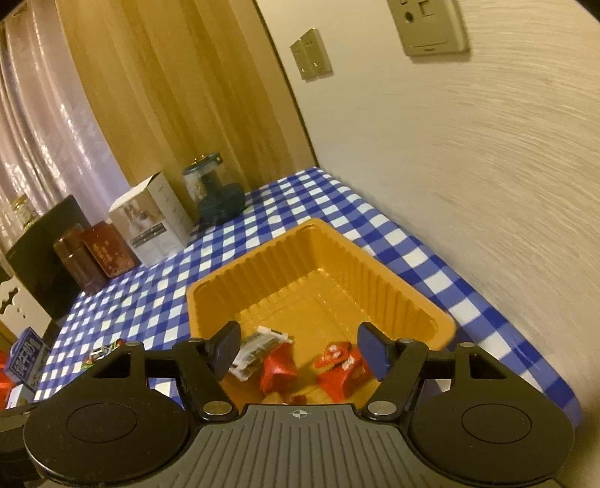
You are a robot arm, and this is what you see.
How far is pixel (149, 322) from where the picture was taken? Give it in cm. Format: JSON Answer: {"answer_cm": 45.4}
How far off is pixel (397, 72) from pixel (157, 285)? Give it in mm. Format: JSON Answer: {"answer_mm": 571}
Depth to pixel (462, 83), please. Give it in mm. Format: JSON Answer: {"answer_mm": 163}
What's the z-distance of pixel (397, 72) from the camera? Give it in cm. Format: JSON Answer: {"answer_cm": 23.5}
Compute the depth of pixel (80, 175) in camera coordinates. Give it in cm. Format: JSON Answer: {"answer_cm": 124.9}
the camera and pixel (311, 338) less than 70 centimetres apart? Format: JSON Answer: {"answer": true}
